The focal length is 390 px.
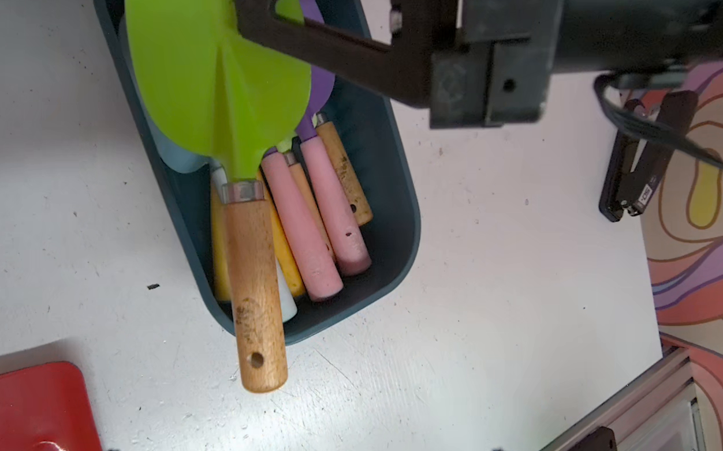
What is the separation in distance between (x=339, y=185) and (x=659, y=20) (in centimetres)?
19.9

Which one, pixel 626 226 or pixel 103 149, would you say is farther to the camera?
pixel 626 226

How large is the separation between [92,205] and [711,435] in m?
0.829

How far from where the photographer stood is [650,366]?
569 mm

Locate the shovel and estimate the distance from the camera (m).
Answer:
(203, 56), 0.155 m

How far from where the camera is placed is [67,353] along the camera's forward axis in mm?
216

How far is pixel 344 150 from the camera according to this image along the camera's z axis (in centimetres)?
30.8

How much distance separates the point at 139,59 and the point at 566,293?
48.4cm

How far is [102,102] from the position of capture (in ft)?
0.787

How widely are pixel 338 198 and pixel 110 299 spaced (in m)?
0.171

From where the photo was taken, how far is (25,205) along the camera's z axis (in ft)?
0.692

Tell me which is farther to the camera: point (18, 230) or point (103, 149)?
point (103, 149)

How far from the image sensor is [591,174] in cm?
52.4

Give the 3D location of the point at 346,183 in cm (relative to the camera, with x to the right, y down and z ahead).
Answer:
(-1.4, -3.0, 30.4)

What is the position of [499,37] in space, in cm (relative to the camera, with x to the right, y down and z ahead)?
(3.3, -4.3, 10.6)

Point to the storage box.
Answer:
[399, 216]

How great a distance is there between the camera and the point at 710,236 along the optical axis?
1.895 ft

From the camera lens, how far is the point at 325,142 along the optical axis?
29.8cm

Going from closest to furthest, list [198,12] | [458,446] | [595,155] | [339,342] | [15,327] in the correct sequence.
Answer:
1. [198,12]
2. [15,327]
3. [339,342]
4. [458,446]
5. [595,155]
